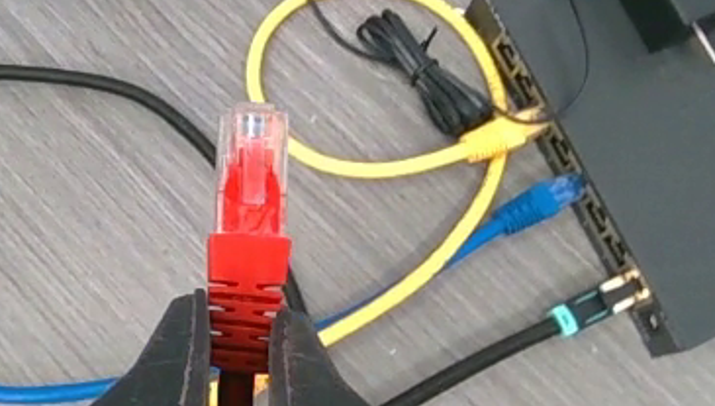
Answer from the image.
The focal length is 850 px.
3D distance between the spot at (x=467, y=71) and the spot at (x=578, y=361): 12.4 centimeters
range to the spot at (x=653, y=373): 33.6 centimeters
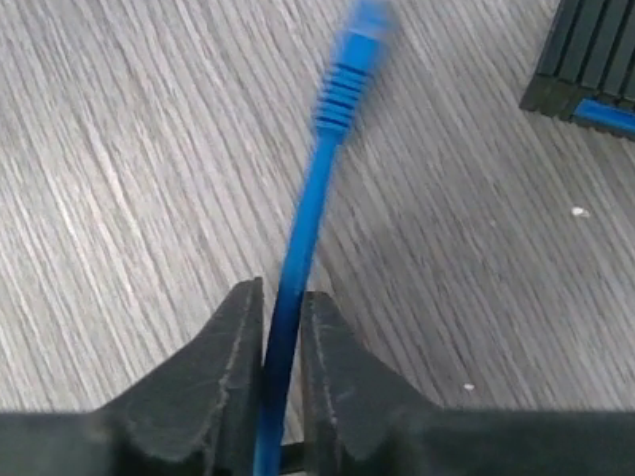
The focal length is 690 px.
3D distance between the spot at (x=602, y=225) and the spot at (x=335, y=222): 5.9 centimeters
range to the spot at (x=109, y=5): 17.9 centimeters
